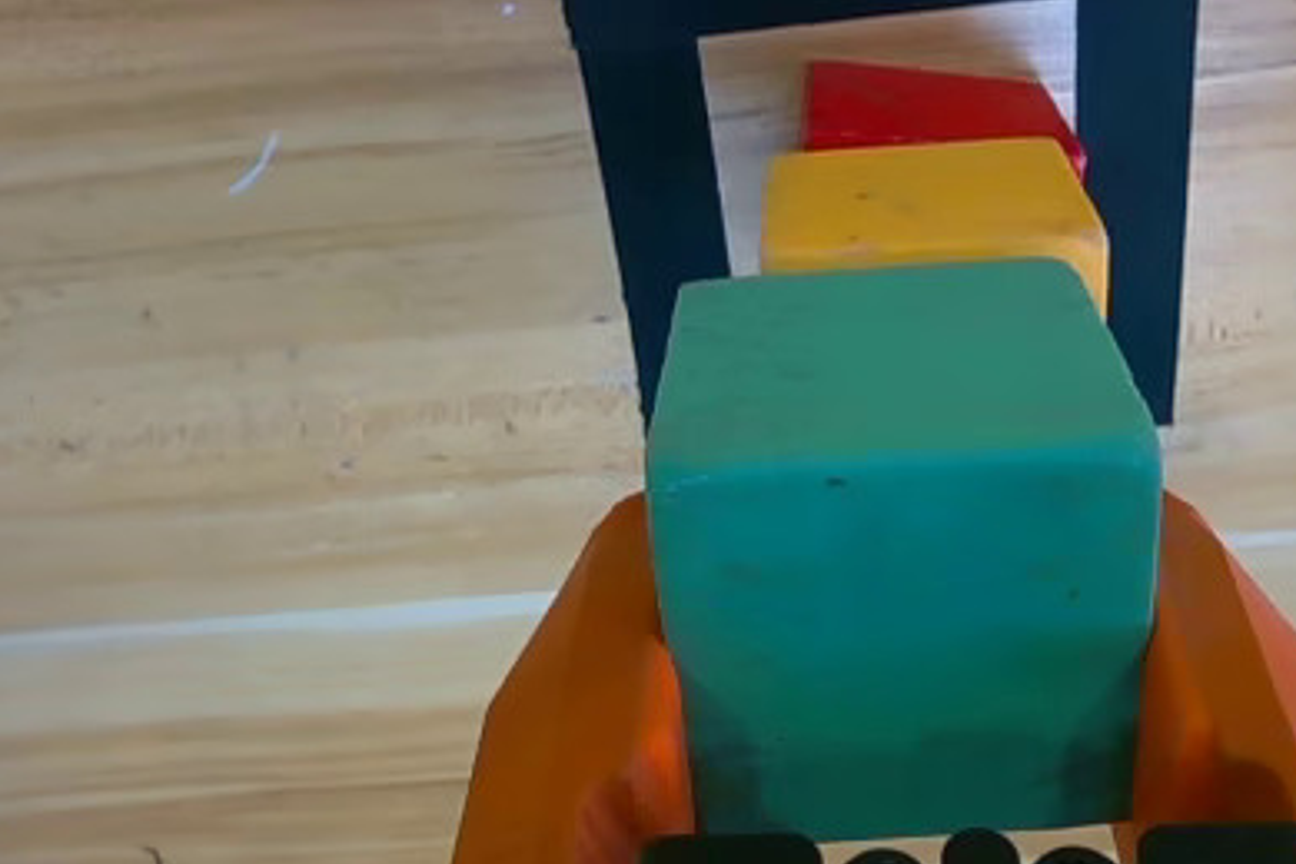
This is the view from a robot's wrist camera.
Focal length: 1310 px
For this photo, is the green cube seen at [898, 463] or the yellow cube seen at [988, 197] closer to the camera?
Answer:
the green cube
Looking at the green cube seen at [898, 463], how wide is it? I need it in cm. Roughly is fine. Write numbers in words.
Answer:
four centimetres
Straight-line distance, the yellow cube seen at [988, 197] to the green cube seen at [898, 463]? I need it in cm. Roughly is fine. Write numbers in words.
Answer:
seven centimetres
